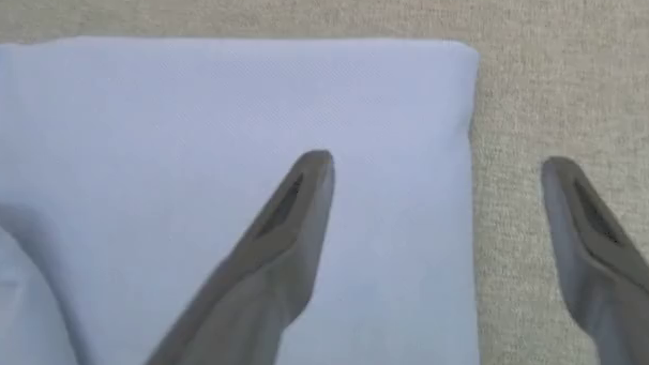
Looking through the camera, the spot at (506, 207) is about 17.7 cm away.
Measured from the camera, the spot at (506, 61) is 18.7 cm away.
The camera depth at the spot at (428, 119) is 18.4 cm.
In camera coordinates, the spot at (293, 96) has a depth of 20.2 cm.
The segment joining the spot at (506, 61) and the spot at (293, 96) has a length of 8.1 cm.
The camera's distance to the spot at (419, 175) comes out to 18.1 cm.
Measured point to point, the spot at (506, 207) and the spot at (541, 23) are 7.3 cm apart.
